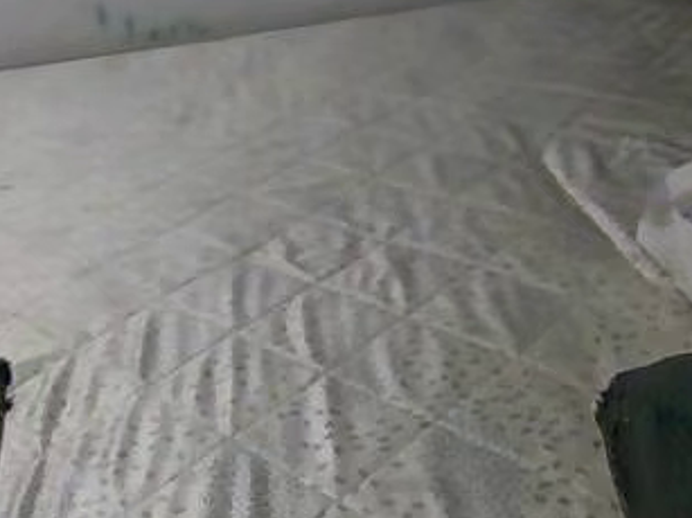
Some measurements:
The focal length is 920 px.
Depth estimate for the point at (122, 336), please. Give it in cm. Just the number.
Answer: 77.8
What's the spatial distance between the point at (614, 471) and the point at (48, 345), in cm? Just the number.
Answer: 73.1
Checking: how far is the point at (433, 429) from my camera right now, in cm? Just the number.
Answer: 65.1
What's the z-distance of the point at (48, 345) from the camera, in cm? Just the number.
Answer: 77.5
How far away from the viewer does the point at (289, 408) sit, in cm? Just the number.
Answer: 68.0
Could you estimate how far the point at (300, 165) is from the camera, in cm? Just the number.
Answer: 103.6
